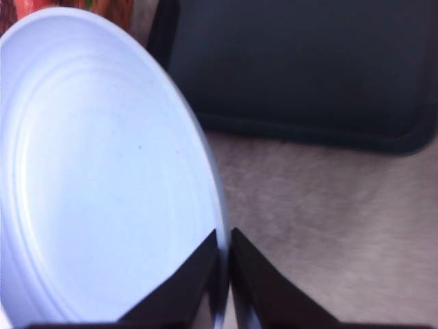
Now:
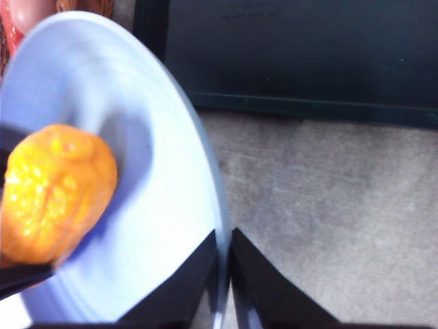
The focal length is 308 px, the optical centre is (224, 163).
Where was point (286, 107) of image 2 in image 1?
[273, 130]
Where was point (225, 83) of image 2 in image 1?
[222, 108]
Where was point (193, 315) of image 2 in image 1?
on the gripper
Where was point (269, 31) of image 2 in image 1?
[262, 70]
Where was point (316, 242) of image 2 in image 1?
[292, 241]
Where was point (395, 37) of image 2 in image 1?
[358, 84]
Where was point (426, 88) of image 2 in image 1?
[380, 122]
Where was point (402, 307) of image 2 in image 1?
[360, 294]
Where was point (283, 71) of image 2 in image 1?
[272, 102]
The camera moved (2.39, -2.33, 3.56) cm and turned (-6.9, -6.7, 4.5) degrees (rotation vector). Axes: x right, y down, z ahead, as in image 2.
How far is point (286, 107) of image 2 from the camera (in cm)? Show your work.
In image 1: (273, 130)
Lens distortion: small
With the camera's turn undone = (273, 130) rotated by (6.9, 6.7, -4.5) degrees = (308, 85)
Shift in x = 308 − 286 = 22 px
Pixels from centre = 308 − 224 = 84 px
Depth = (focal length × move right − pixels from centre × move ahead) ÷ shift = (308 × 2.39 − 84 × 3.56) ÷ 22 = (736.12 − 299.04) ÷ 22 = 437.08 ÷ 22 = 19.9 cm
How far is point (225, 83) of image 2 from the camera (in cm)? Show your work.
In image 1: (222, 108)
Lens distortion: small
With the camera's turn undone = (222, 108) rotated by (6.9, 6.7, -4.5) degrees = (253, 67)
Shift in x = 253 − 225 = 28 px
Pixels from centre = 253 − 224 = 29 px
Depth = (focal length × move right − pixels from centre × move ahead) ÷ shift = (308 × 2.39 − 29 × 3.56) ÷ 28 = (736.12 − 103.24) ÷ 28 = 632.88 ÷ 28 = 22.6 cm
